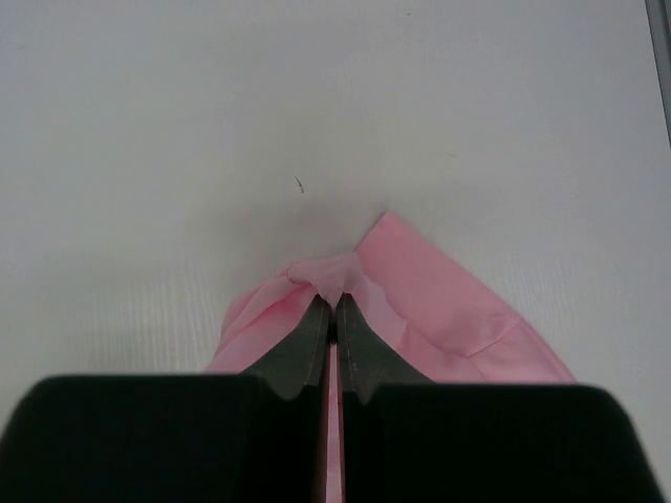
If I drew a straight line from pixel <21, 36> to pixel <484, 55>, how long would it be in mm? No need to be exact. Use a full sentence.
The direct distance between pixel <21, 36> and pixel <484, 55> works out to 392 mm.
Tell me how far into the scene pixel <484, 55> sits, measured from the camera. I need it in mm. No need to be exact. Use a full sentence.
From where the picture was taken, pixel <484, 55> is about 334 mm away.
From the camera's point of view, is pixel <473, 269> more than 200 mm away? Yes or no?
Yes
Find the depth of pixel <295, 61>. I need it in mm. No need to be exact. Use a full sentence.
The range from the camera to pixel <295, 61> is 338 mm.
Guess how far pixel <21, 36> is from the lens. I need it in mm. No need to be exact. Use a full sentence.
From the lens, pixel <21, 36> is about 347 mm away.
